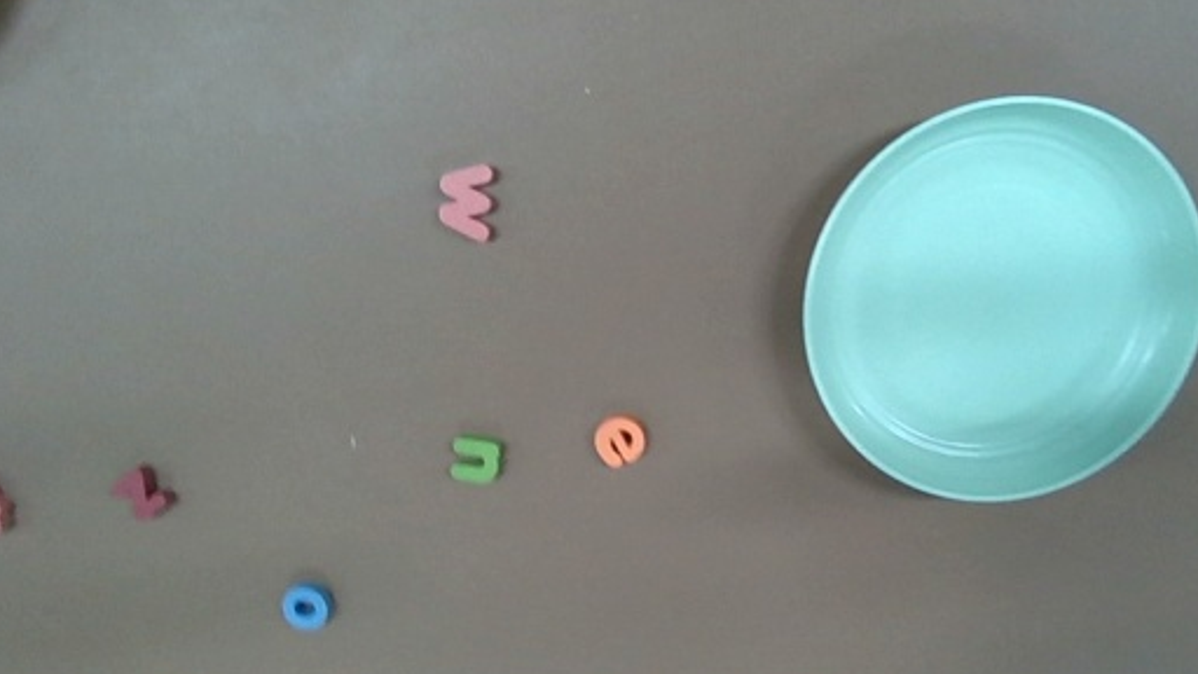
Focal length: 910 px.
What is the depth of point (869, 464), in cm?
48.8
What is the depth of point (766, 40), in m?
0.423
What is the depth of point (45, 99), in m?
0.421
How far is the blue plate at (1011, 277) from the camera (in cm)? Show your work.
Actual span ≈ 19.8 cm
Edge pixels: (857, 448), (1155, 150)
Span in pixels = √((1155 - 857)² + (448 - 150)²) = 421 px
Depth = focal length · actual span / span in pixels = 910 · 19.8 / 421 = 42.8 cm
